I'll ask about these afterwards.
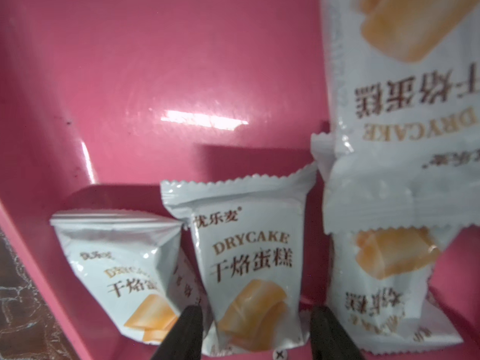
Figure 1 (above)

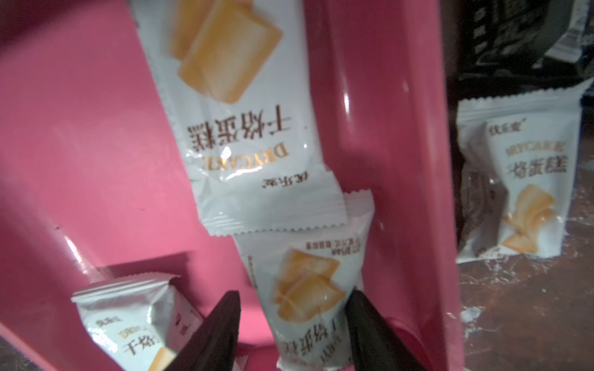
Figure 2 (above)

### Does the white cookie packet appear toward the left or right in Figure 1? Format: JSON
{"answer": "left"}

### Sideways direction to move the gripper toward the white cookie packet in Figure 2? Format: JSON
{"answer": "right"}

